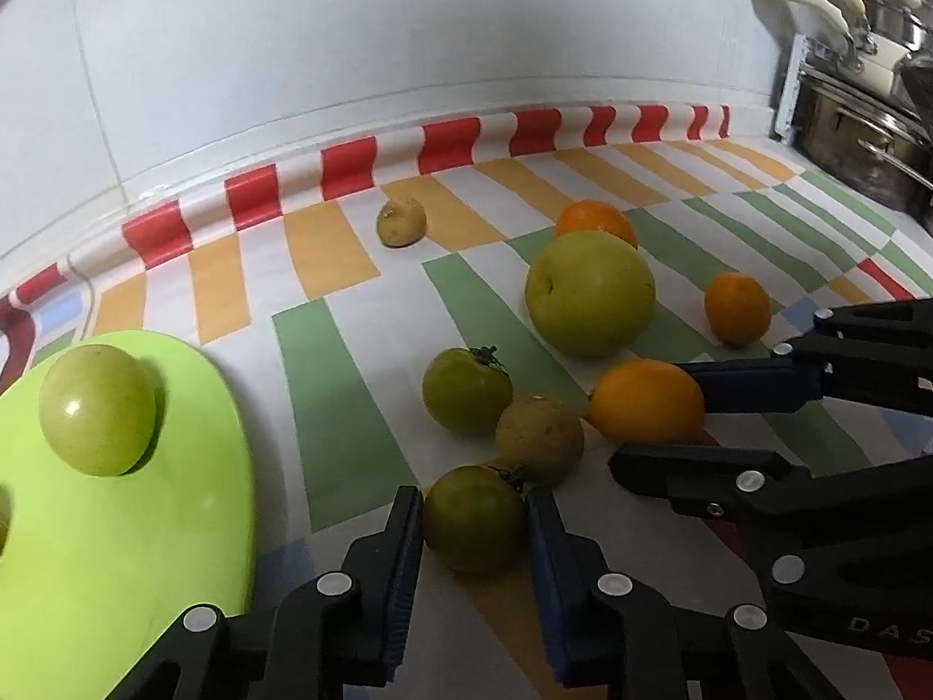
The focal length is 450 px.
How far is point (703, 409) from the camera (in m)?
0.136
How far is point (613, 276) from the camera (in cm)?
14.9
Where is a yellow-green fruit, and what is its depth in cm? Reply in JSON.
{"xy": [476, 524], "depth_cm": 10.9}
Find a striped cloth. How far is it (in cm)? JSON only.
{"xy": [321, 324], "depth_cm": 19.3}
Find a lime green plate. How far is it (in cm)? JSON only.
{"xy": [128, 580], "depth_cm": 10.7}
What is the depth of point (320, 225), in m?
0.255
